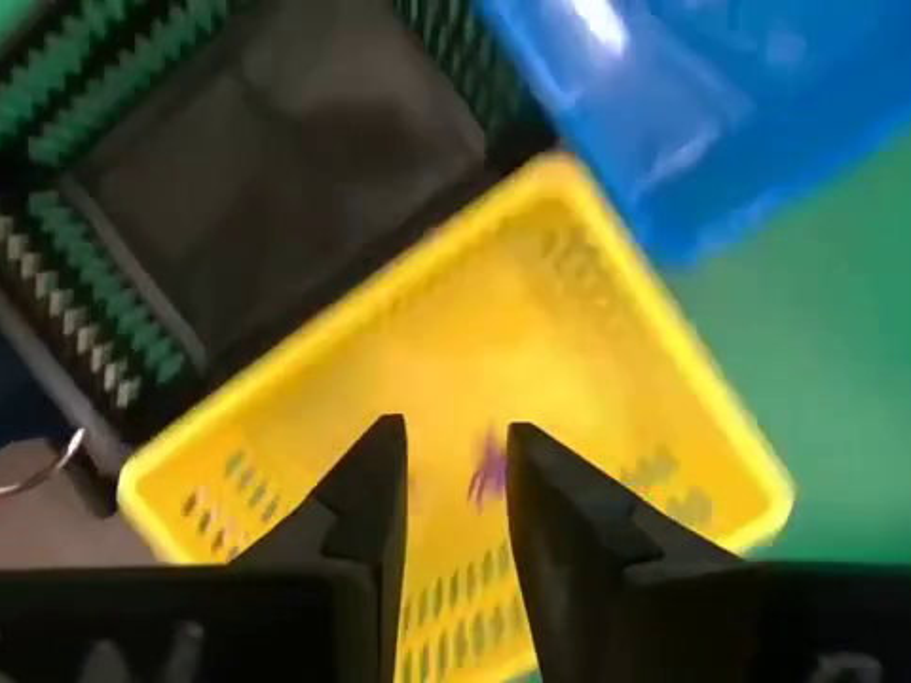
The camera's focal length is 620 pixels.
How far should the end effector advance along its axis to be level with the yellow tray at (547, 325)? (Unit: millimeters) 100
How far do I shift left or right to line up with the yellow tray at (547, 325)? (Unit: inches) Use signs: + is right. 1.6
